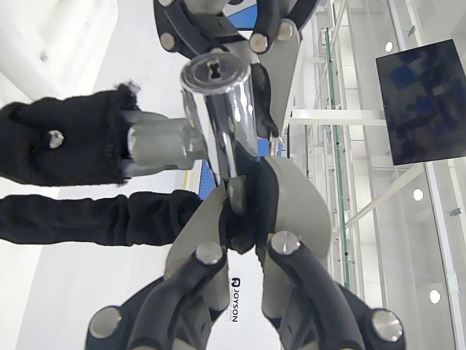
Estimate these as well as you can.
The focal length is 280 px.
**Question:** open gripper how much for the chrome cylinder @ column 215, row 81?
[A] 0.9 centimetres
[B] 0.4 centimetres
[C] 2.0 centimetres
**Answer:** C

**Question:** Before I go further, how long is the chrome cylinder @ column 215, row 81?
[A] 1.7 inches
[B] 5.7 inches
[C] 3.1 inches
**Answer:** A

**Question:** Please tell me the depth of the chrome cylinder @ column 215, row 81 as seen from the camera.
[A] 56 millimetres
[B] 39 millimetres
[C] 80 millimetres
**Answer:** C

